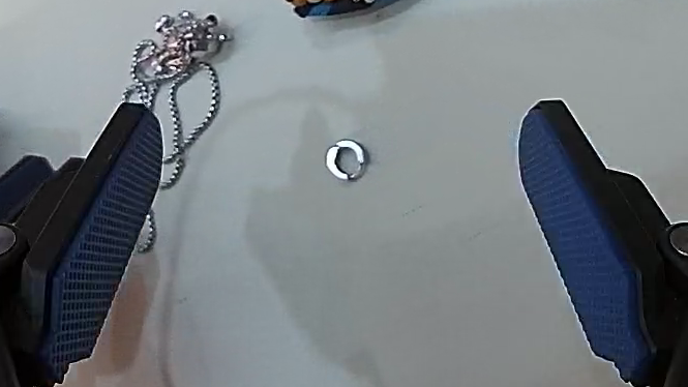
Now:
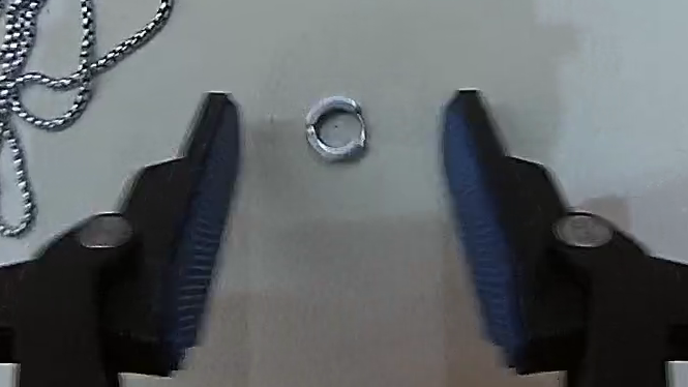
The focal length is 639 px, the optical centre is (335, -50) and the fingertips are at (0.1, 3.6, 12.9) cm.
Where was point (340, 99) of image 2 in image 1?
[345, 141]
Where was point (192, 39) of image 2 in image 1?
[236, 119]
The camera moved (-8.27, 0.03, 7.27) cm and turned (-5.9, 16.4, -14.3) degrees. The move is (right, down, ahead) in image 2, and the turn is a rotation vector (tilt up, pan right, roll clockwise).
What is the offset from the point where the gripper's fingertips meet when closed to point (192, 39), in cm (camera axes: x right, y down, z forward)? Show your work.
In image 1: (236, 119)
Lens distortion: small
Corrected for the turn = (236, 119) rotated by (5.9, -16.4, 14.3) degrees = (5, 8)
Parallax in x = 5 − 192 = -187 px
Pixels from centre = 5 − 335 = -330 px
Depth = (focal length × move right − pixels from centre × move ahead) / parallax = (639 × (-8.27) − (-330) × 7.27) / (-187) = (-5284.53 − (-2399.1)) / (-187) = -2885.43 / (-187) = 15.4 cm
Right of the camera = (x − centre x) × depth / focal length = (192 − 335) × 15.4 / 639 = -3.4 cm
Down from the camera = (y − centre y) × depth / focal length = (39 − (-50)) × 15.4 / 639 = 2.1 cm
From the fingertips = (right, down, depth) − fingertips = (-3.4, 2.1, 15.4) − (0.1, 3.6, 12.9) = (-3.5, -1.5, 2.5) cm
Between the fingers? no
